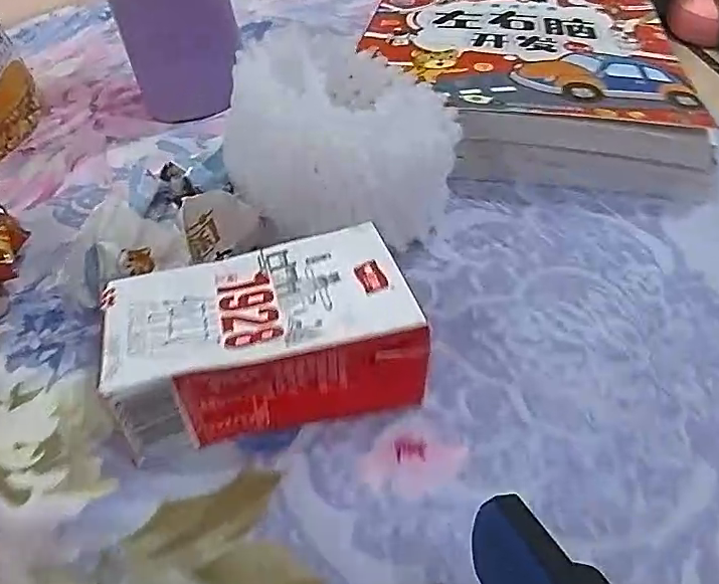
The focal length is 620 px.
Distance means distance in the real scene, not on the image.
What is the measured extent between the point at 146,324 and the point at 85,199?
0.450 feet

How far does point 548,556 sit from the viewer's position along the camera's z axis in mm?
91

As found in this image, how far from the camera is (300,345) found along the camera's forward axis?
151mm

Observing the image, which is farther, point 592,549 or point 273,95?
point 273,95

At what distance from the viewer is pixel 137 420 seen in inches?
5.90

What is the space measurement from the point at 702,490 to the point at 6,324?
0.792ft

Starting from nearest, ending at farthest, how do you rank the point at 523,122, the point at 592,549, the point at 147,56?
the point at 592,549 → the point at 523,122 → the point at 147,56

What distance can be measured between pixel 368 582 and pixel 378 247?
92mm

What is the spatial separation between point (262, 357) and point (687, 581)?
0.118 meters

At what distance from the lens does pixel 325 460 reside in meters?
0.158

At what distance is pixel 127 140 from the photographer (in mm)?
312

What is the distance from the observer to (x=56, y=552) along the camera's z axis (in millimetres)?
137

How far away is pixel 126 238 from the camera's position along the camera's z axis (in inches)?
6.99

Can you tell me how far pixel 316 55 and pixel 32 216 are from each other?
0.166 metres

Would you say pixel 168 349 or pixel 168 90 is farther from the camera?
pixel 168 90

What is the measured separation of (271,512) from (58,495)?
61 mm

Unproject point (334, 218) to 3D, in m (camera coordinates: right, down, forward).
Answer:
(-0.008, -0.024, 0.201)

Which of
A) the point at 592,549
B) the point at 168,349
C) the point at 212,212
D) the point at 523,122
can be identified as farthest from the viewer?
the point at 523,122

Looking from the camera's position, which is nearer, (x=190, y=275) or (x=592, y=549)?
(x=592, y=549)

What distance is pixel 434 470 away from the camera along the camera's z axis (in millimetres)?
153

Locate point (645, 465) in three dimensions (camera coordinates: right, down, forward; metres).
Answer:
(0.076, 0.043, 0.145)

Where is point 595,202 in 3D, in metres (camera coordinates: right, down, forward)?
(0.093, -0.035, 0.226)

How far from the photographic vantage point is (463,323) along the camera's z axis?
0.192 m
